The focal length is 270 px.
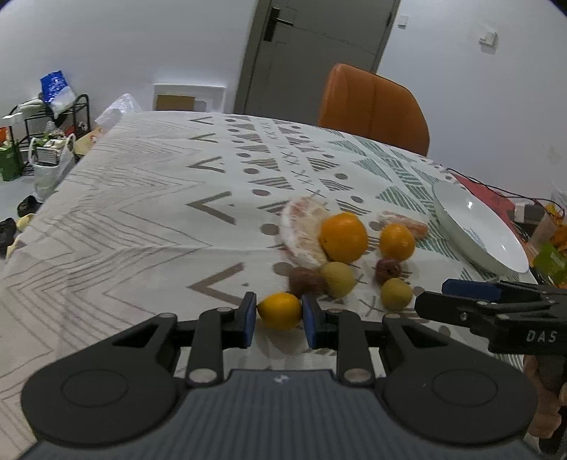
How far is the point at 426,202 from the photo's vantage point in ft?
1.224

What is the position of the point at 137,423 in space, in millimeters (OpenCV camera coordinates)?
(-30, 39, 38)

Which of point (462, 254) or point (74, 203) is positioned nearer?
point (74, 203)

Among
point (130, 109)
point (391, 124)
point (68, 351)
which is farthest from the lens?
point (130, 109)

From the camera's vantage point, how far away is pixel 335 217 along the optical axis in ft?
0.723

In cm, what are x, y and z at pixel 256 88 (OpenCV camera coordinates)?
(-15.4, -92.8, 146.8)

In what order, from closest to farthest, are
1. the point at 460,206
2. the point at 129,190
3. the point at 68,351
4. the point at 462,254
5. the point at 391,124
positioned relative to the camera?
the point at 68,351, the point at 129,190, the point at 462,254, the point at 460,206, the point at 391,124

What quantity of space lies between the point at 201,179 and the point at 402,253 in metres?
0.215

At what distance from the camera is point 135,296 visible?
0.152m

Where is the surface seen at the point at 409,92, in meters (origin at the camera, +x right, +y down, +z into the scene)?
(0.470, -0.526, 0.779)

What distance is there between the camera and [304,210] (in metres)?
0.242

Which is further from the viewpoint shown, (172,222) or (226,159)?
(226,159)

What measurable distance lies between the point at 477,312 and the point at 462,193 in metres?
0.357

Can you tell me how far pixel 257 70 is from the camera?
138.7 centimetres

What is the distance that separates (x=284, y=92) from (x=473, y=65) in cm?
115.6

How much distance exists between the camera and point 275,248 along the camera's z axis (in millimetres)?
220

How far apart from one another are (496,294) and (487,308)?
0.074m

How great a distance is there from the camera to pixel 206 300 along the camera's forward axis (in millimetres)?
166

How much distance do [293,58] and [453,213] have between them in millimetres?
1477

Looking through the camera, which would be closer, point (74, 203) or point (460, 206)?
point (74, 203)

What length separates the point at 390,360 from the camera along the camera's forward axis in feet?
0.254

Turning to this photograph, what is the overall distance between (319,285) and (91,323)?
15.8 centimetres

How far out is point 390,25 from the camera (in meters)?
1.229
